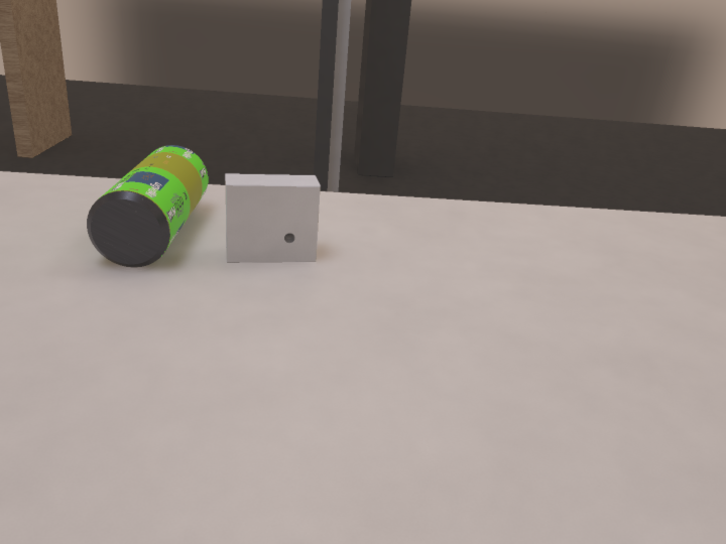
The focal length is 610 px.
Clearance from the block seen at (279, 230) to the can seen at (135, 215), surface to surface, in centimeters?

2.9

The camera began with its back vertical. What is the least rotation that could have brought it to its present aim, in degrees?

25

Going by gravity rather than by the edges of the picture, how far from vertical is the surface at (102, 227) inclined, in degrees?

0

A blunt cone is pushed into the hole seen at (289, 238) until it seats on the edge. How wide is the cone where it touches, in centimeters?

0.8

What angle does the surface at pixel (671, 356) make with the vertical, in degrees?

90

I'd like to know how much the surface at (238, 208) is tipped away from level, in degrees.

90

